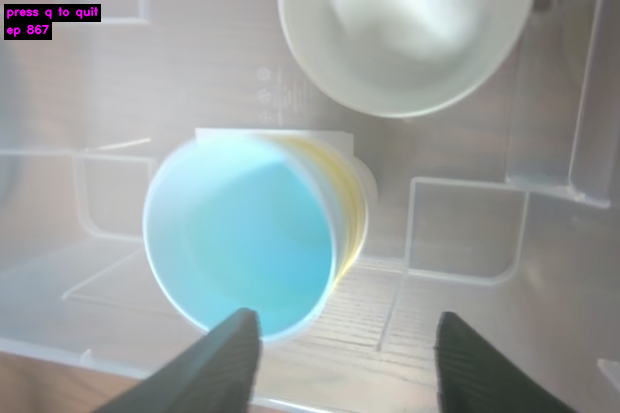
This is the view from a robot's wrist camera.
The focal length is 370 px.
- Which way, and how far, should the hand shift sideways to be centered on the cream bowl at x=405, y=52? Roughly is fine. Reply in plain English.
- About 4 cm to the right.
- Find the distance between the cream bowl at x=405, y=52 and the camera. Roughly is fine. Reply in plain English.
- Around 23 cm.
